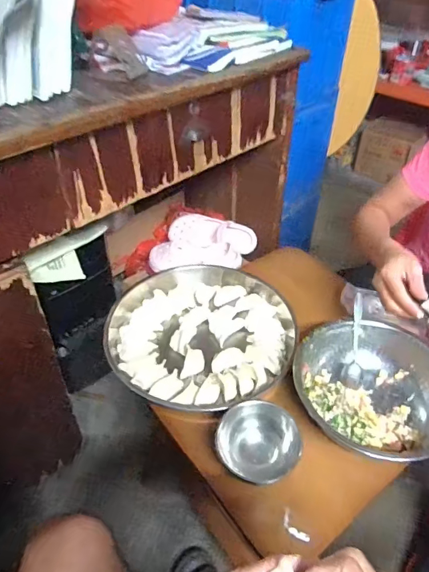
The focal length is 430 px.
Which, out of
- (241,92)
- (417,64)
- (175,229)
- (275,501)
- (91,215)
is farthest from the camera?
(417,64)

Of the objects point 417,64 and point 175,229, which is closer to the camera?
point 175,229

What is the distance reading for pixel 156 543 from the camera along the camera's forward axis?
37.08 inches

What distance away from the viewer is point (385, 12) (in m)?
2.25

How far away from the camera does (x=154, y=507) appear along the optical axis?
0.99 meters

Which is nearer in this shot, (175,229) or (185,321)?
(185,321)

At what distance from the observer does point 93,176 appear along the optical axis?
0.73 m

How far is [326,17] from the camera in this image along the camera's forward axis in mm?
1113

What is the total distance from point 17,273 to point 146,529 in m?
0.64

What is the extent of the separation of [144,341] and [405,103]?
196.2cm

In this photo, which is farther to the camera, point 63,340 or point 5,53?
point 63,340

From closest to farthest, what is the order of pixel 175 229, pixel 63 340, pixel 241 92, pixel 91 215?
pixel 91 215 → pixel 241 92 → pixel 63 340 → pixel 175 229

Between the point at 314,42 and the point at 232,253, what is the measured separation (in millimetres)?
584

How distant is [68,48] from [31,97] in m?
0.09

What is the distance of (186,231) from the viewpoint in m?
1.25

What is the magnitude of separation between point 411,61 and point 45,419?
211.5cm

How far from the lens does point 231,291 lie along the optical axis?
83.3 centimetres

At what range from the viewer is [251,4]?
40.83 inches

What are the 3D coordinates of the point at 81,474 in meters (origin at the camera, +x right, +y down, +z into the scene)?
(-0.330, 0.471, 1.096)

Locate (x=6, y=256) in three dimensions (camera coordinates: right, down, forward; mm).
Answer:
(-319, -45, 679)

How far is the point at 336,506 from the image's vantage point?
56.4 cm

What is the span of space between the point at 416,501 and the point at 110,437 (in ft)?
2.41

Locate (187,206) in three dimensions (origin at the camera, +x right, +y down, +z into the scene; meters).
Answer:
(-0.083, -0.252, 1.387)
